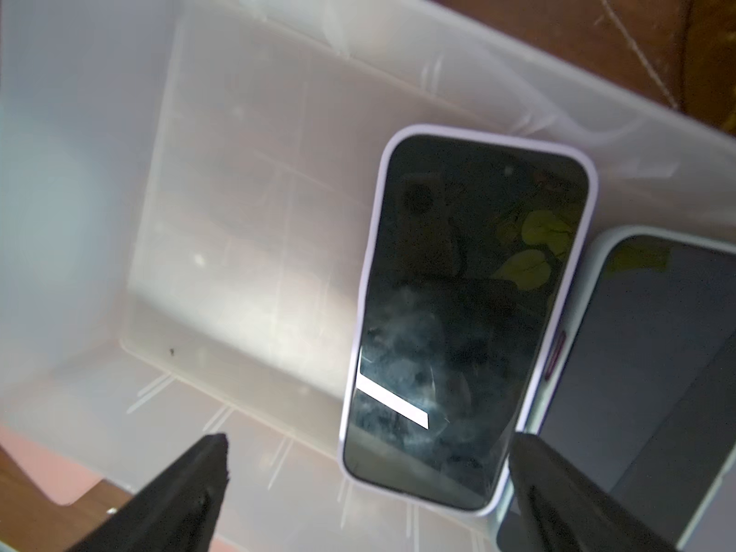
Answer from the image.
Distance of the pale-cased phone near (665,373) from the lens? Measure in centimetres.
12.8 cm
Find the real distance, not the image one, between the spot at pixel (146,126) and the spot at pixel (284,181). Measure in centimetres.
6.9 cm
